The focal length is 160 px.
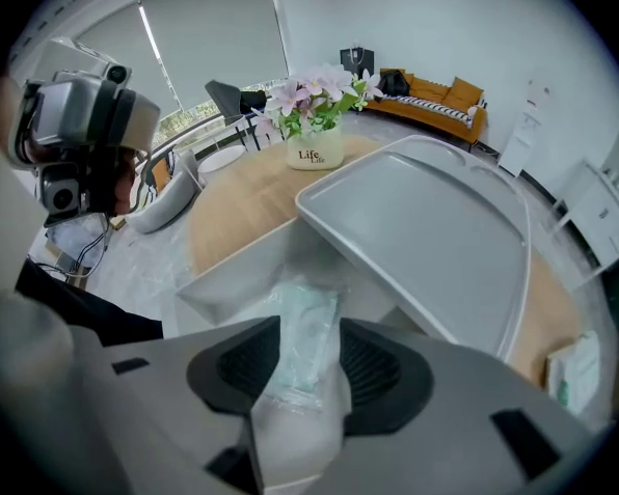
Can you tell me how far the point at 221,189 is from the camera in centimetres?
34.2

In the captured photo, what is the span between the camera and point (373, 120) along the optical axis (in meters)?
1.79

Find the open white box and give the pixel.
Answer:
(236, 265)

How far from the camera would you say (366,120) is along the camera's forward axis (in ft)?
5.96

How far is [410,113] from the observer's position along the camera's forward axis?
4.482 ft

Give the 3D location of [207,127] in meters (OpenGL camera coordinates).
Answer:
(-0.959, 1.121, -1.083)

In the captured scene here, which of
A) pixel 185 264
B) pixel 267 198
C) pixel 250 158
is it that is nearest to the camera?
pixel 267 198

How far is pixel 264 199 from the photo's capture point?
28.8 cm

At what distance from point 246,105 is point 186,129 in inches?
61.70

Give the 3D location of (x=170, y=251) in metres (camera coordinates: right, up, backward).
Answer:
(-1.070, -0.038, -0.979)

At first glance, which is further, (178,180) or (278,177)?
(178,180)

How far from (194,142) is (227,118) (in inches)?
25.58

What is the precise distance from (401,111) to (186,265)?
9.145 feet

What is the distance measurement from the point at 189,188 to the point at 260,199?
1.39 metres

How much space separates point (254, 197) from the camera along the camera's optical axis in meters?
0.30

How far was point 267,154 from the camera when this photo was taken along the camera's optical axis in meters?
0.39

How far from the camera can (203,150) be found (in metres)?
2.16

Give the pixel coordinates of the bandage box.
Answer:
(302,337)

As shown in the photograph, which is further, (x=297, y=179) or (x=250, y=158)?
(x=250, y=158)
